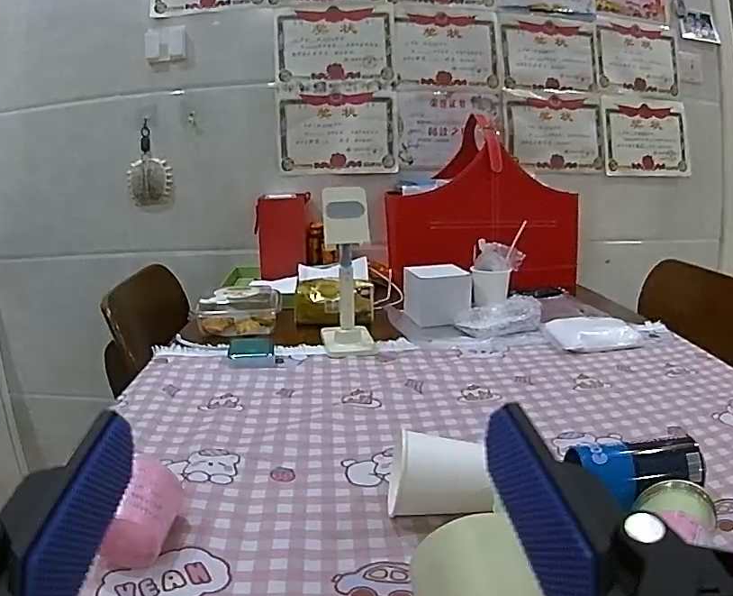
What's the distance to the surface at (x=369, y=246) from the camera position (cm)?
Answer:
130.8 centimetres.
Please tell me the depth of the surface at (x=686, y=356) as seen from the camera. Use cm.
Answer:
72.2 centimetres.
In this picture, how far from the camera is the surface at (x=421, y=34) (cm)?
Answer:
120.8 centimetres.
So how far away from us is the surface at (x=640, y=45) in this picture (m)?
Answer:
1.247 metres.
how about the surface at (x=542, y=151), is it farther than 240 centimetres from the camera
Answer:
No.
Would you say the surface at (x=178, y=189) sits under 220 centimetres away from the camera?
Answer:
Yes.
